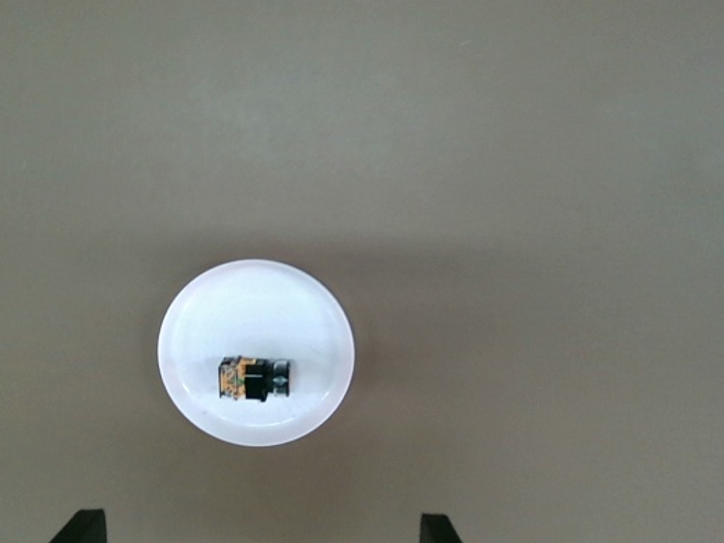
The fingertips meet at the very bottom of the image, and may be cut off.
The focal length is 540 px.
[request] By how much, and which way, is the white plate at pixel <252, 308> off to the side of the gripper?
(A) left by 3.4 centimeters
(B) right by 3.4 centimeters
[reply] A
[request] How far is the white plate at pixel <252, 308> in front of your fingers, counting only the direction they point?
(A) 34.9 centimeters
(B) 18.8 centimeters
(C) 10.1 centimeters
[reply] A
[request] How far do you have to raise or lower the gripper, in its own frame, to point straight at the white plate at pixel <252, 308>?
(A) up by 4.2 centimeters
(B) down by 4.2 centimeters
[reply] A
